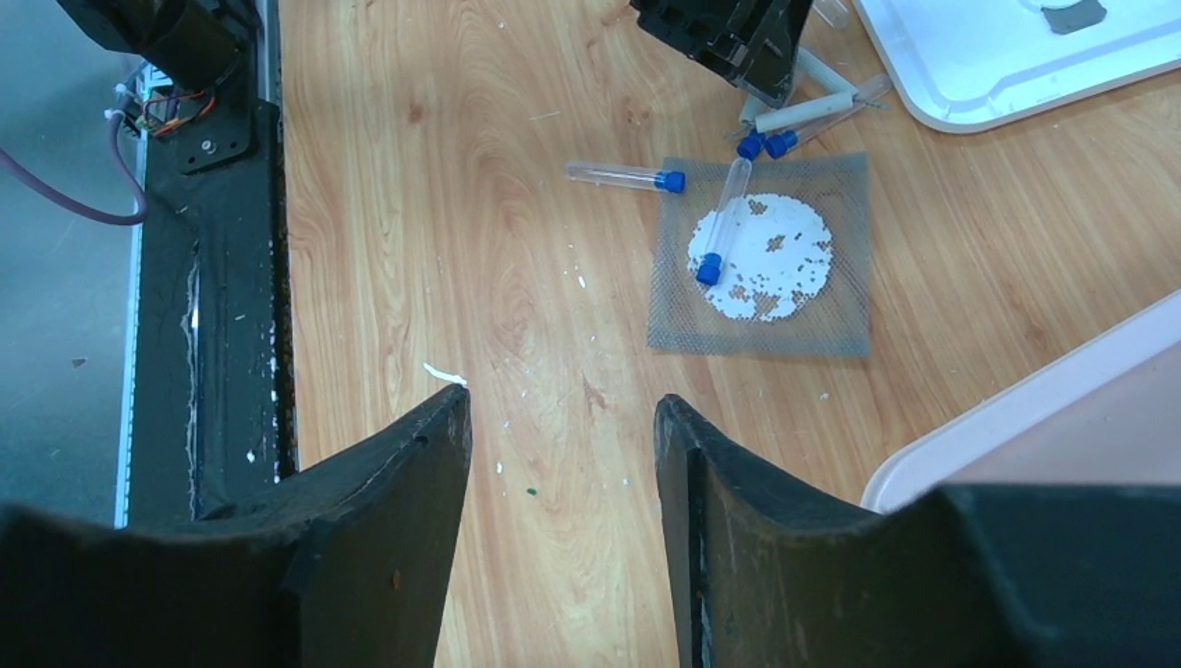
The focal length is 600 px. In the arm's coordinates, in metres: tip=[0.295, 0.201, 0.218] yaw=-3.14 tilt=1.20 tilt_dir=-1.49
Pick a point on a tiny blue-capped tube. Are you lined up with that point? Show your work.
Tiny blue-capped tube: at (605, 174)
Going straight down, the gripper lands at: (642, 471)
Error right in the image ≈ -0.019 m
Error up in the image ≈ 0.191 m
Image right, in the arm's axes = (cos(yaw), sin(yaw)) = (cos(-3.14), sin(-3.14)) = (-1.000, -0.002)
Image up, in the arm's axes = (-sin(yaw), cos(yaw)) = (0.002, -1.000)
Move = error right · image right + error up · image up = -0.019 · (-1.000, -0.002) + 0.191 · (0.002, -1.000) = (0.019, -0.191) m
Target = tip + move = (0.295, 0.201) + (0.019, -0.191) = (0.314, 0.010) m
Distance to move = √(0.019² + (-0.191)²) = 0.192 m
Lined up (within 0.02 m)? 0.192 ≥ 0.02, so no
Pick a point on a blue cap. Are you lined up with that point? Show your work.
Blue cap: at (710, 263)
Going straight down, the gripper lands at: (642, 471)
Error right in the image ≈ 0.045 m
Error up in the image ≈ 0.118 m
Image right, in the arm's axes = (cos(yaw), sin(yaw)) = (cos(-3.14), sin(-3.14)) = (-1.000, -0.002)
Image up, in the arm's axes = (-sin(yaw), cos(yaw)) = (0.002, -1.000)
Move = error right · image right + error up · image up = 0.045 · (-1.000, -0.002) + 0.118 · (0.002, -1.000) = (-0.045, -0.118) m
Target = tip + move = (0.295, 0.201) + (-0.045, -0.118) = (0.250, 0.083) m
Distance to move = √((-0.045)² + (-0.118)²) = 0.126 m
Lined up (within 0.02 m)? 0.126 ≥ 0.02, so no
